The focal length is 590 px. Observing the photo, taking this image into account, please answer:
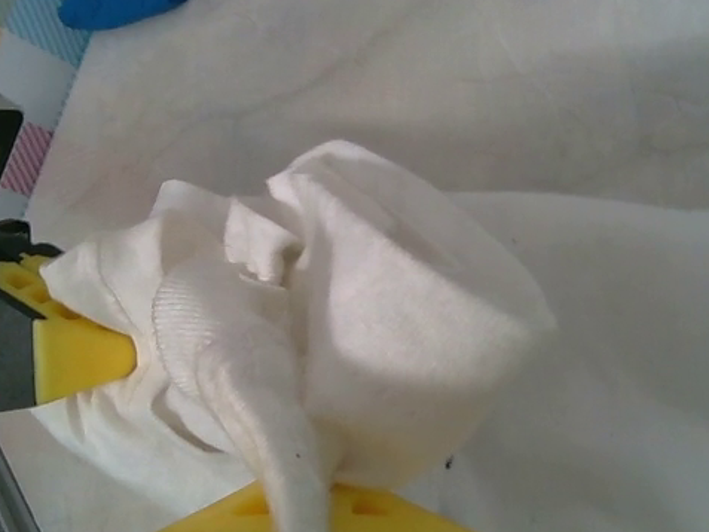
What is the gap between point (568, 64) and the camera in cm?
24.5

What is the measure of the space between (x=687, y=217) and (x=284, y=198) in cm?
14.6

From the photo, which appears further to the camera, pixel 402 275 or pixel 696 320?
pixel 696 320

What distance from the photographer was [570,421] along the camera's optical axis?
196 millimetres

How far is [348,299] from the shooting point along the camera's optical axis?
9.5cm

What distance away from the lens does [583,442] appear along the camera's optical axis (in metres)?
0.192

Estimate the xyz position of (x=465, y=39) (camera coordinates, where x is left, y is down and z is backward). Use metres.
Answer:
(-0.052, -0.107, -0.284)

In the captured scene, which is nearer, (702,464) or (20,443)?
(702,464)

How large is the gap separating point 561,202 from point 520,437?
88 mm

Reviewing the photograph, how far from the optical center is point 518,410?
207 millimetres

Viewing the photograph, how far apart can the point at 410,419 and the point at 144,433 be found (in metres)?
0.144

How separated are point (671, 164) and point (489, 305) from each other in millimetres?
154

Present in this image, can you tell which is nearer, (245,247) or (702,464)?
(245,247)

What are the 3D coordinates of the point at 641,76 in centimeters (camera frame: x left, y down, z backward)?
(-10.4, -6.9, -22.4)

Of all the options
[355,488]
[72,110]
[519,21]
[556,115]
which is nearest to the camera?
[355,488]

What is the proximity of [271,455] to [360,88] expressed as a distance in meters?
0.277

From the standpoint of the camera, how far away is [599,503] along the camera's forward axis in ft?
0.604

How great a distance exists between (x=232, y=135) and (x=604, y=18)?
0.781 feet

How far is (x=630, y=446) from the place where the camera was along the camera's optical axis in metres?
0.184

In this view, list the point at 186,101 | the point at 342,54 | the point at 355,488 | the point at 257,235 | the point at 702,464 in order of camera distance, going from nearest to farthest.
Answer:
the point at 355,488
the point at 257,235
the point at 702,464
the point at 342,54
the point at 186,101

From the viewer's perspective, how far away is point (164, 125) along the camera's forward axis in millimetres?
471

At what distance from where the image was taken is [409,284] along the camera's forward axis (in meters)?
0.091

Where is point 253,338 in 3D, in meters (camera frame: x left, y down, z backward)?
(0.017, 0.012, -0.097)
